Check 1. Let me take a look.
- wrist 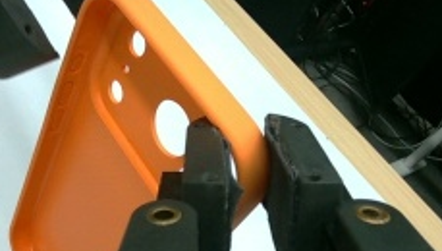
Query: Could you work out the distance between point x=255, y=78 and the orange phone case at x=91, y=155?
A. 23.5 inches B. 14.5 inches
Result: B
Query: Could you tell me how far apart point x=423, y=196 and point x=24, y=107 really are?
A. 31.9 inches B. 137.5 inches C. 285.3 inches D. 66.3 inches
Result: D
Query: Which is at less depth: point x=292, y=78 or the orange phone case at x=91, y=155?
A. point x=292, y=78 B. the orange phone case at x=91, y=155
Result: B
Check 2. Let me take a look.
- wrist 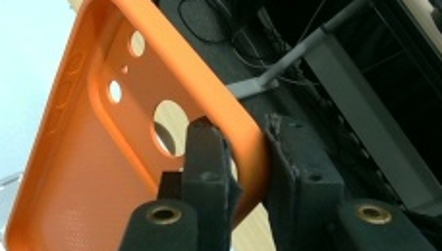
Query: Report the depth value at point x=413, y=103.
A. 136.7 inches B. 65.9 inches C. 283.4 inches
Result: B
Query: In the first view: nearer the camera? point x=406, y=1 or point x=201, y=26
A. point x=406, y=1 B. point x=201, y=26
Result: B
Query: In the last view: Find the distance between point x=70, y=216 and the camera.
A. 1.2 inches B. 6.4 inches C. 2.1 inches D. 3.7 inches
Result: B
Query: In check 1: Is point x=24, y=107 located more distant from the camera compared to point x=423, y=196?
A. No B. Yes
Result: A
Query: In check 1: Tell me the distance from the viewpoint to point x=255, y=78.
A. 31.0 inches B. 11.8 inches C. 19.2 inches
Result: C
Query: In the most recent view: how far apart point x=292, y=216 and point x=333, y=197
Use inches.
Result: 0.3 inches.
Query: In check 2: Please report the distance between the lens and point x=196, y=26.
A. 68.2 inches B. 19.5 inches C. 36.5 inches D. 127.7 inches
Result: A
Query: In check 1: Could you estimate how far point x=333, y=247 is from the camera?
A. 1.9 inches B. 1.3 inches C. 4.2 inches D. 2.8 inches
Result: D
